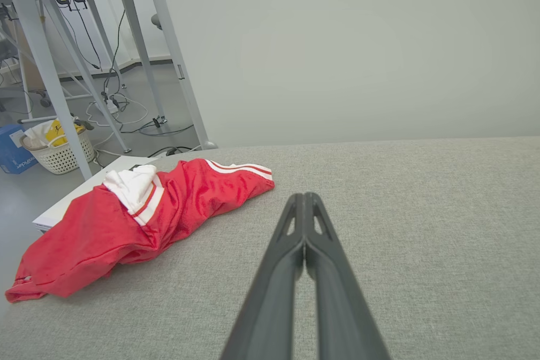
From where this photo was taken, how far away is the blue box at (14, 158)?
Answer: 47.4 inches.
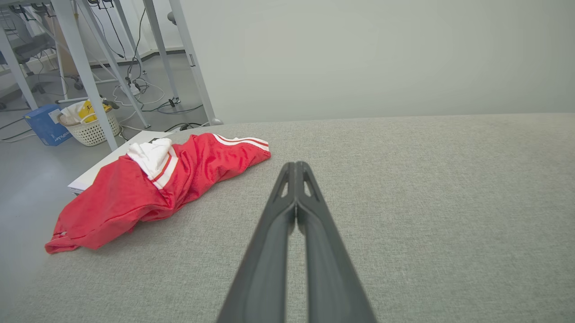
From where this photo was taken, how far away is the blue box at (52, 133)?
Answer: 47.4 inches.
